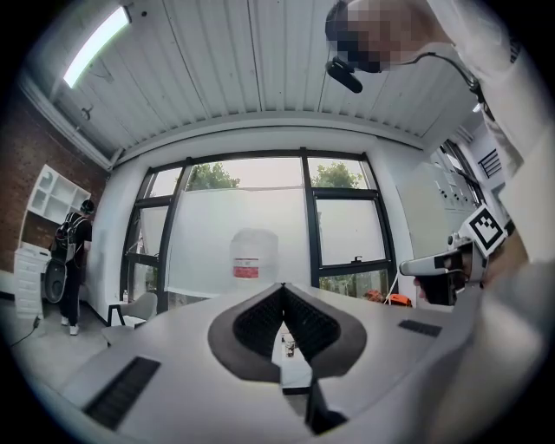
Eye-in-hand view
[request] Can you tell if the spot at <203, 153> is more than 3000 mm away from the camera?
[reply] no
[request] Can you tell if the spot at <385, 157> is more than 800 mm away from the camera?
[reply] yes
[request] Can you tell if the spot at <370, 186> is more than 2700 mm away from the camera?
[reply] no
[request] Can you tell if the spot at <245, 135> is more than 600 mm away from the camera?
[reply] yes
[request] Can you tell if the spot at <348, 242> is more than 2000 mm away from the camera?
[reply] no
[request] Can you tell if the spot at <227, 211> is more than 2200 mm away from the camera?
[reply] no
